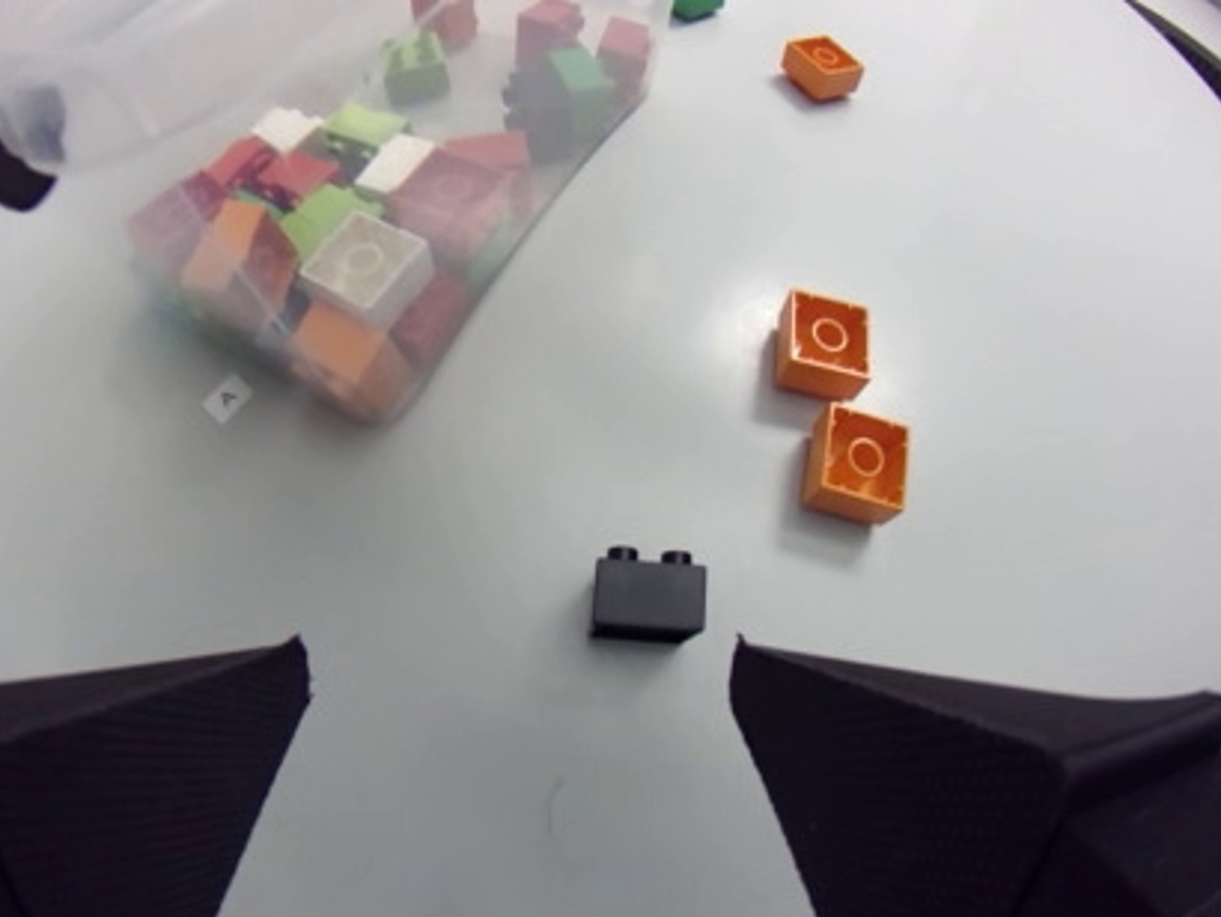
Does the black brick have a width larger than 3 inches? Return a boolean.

false

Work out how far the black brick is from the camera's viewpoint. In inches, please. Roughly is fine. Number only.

7

